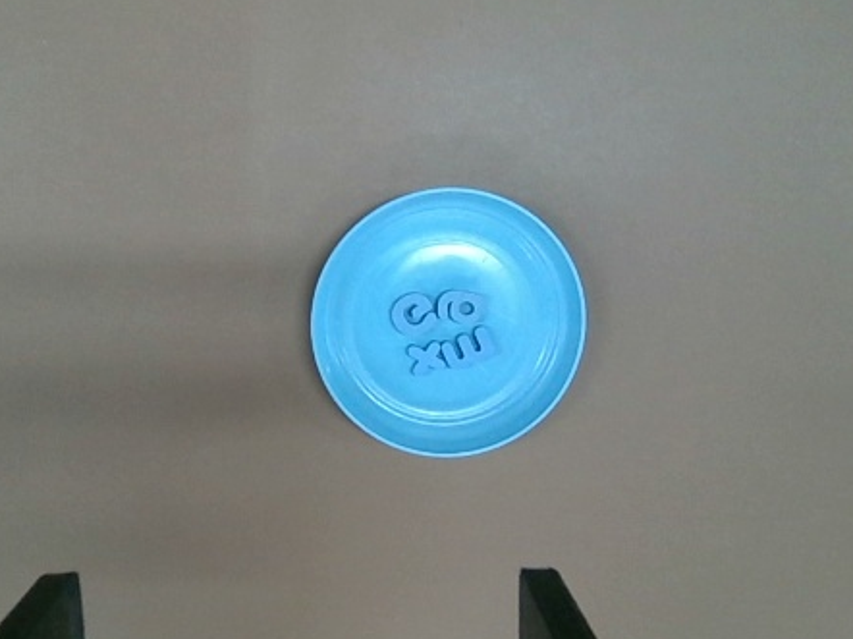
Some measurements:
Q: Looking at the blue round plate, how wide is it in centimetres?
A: 19.8 cm
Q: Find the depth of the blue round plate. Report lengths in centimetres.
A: 55.2 cm
